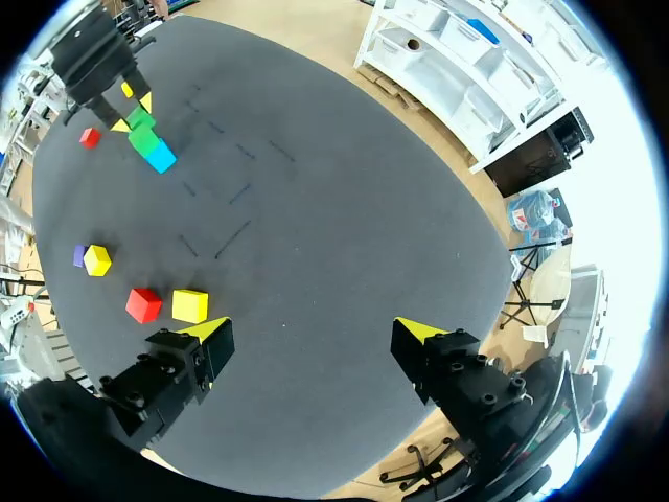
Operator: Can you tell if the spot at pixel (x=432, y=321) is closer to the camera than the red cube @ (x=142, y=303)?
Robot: No.
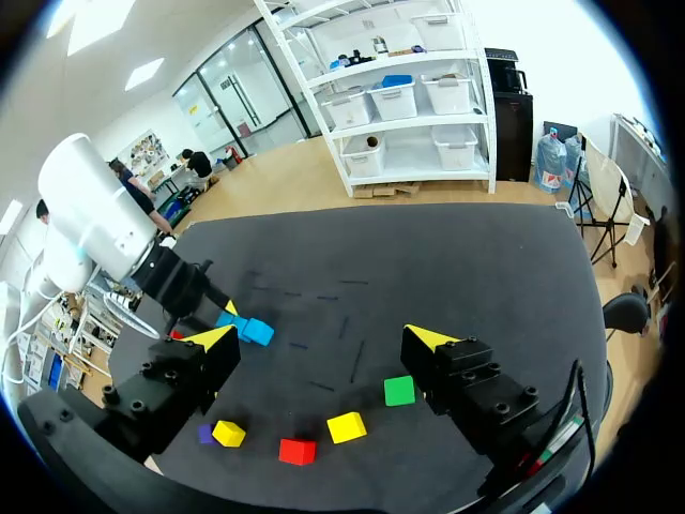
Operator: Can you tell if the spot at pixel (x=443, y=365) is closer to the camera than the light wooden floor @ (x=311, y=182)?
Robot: Yes.
